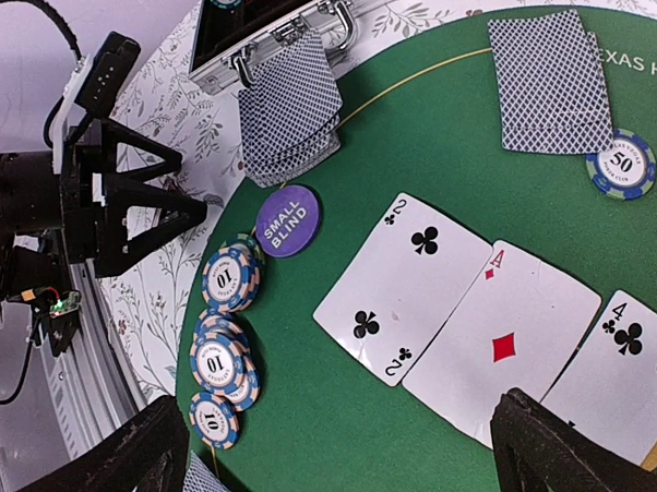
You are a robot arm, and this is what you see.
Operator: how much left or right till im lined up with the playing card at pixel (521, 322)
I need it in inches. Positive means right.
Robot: 3.3
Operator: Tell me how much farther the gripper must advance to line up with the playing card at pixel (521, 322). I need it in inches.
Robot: 2.2
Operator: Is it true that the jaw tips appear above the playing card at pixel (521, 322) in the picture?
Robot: no
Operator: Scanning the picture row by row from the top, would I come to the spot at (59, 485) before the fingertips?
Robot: no
